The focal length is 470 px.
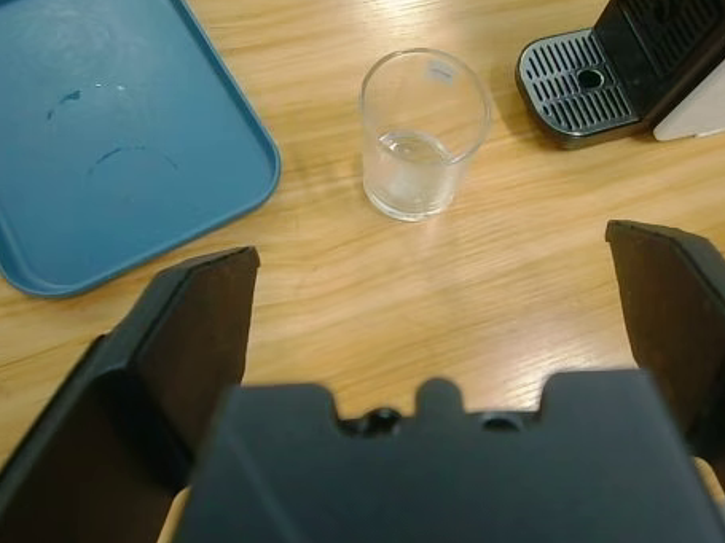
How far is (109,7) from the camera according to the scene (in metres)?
0.36

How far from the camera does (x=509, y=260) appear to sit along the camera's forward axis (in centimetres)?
31.3

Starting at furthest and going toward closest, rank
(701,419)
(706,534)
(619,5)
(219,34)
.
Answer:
(219,34), (619,5), (701,419), (706,534)

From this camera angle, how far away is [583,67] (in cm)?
33.2

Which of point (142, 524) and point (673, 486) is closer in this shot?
point (673, 486)

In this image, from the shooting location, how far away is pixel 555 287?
308mm

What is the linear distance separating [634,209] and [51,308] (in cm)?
38.5

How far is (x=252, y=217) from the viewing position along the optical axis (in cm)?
31.7

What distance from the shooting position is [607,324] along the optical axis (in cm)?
30.1

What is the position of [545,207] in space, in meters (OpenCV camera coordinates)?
(0.130, -0.046, 0.325)

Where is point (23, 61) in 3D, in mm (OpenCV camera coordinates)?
(-223, -139, 344)

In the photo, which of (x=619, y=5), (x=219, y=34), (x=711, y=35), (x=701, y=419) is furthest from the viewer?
(x=219, y=34)

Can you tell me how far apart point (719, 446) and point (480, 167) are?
279 mm

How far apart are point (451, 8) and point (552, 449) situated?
40.2 cm

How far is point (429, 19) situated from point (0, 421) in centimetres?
38.3

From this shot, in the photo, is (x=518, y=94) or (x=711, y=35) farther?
(x=518, y=94)

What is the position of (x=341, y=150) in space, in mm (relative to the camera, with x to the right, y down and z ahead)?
(-14, -84, 334)

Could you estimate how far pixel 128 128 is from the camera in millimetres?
333

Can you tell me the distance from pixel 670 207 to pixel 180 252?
34.2 centimetres

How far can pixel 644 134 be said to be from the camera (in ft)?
1.14

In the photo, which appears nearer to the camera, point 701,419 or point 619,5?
point 701,419

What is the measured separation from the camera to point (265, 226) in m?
0.32

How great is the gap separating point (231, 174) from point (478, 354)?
19.8 cm
